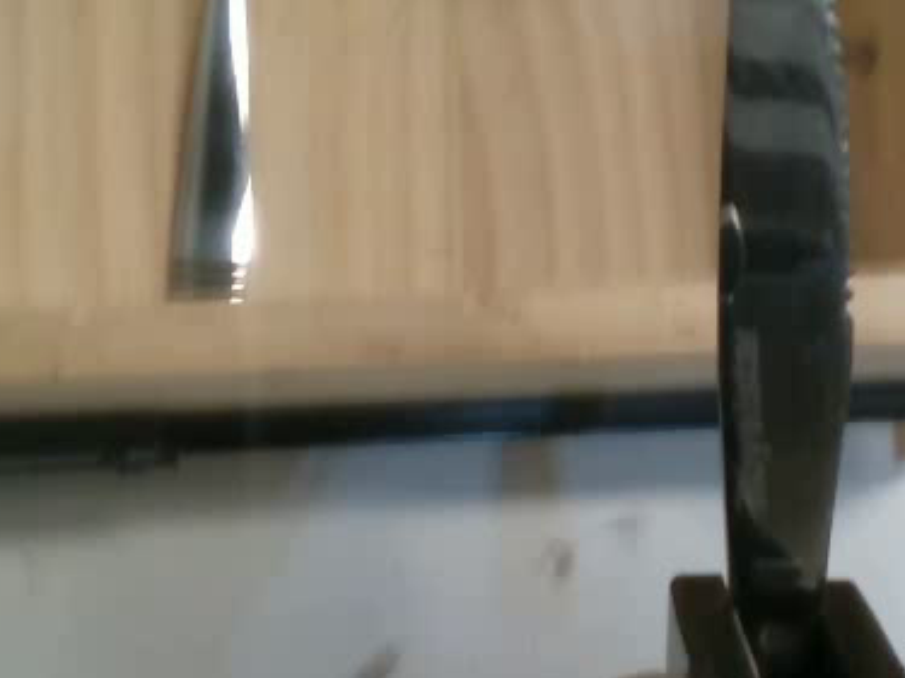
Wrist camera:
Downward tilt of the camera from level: 76 degrees
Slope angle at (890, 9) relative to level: 88 degrees
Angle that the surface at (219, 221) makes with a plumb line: 75 degrees
